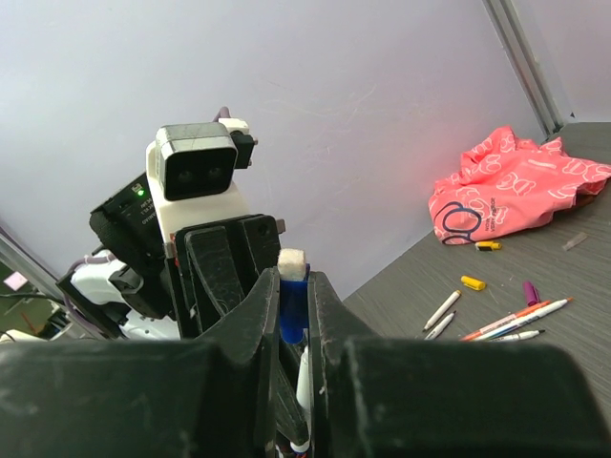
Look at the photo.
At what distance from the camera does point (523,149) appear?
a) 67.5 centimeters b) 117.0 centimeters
a) 67.5 centimeters

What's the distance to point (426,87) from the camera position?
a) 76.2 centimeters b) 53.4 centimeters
a) 76.2 centimeters

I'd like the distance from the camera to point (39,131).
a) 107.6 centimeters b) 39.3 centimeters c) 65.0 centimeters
c) 65.0 centimeters

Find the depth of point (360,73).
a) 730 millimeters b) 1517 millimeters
a) 730 millimeters

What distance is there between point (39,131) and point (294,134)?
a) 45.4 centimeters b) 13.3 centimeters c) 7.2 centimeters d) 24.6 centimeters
a) 45.4 centimeters

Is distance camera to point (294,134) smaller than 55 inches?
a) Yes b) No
a) Yes

